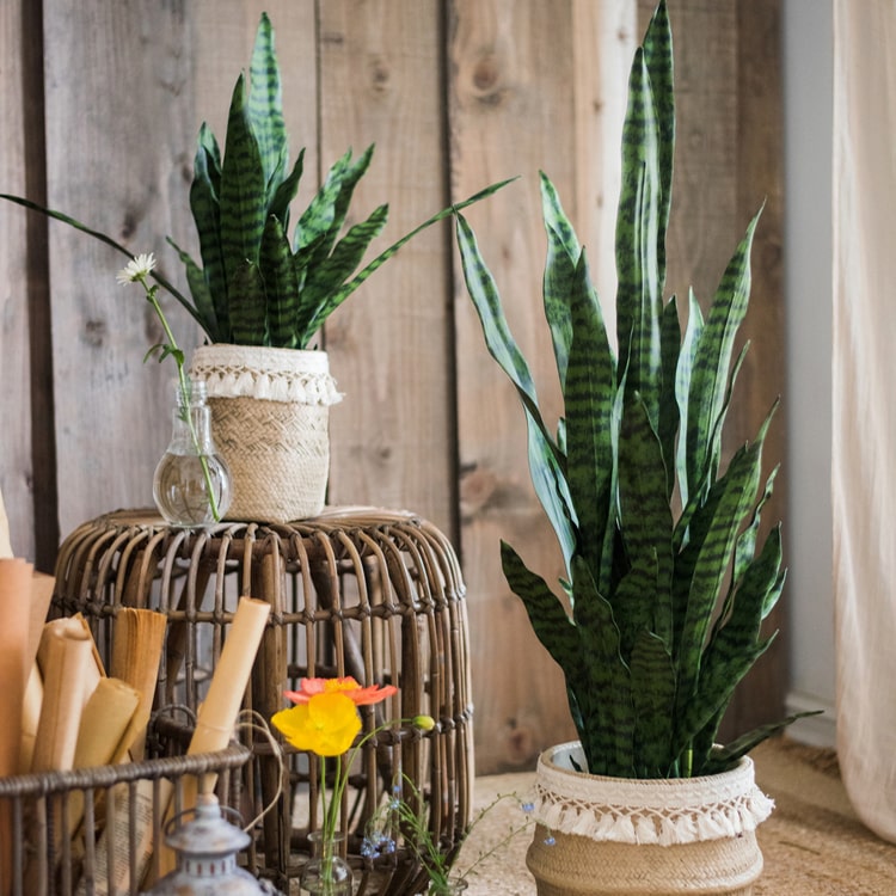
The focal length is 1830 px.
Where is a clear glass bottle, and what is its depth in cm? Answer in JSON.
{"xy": [191, 465], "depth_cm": 171.6}
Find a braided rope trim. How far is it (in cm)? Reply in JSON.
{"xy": [648, 803], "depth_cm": 158.1}
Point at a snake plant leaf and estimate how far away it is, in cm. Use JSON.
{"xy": [638, 243], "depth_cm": 166.1}
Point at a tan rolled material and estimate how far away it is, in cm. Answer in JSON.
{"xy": [222, 698], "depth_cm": 145.7}
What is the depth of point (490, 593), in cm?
231.3
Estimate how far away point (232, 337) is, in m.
1.779
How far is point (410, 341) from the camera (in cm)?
229.1
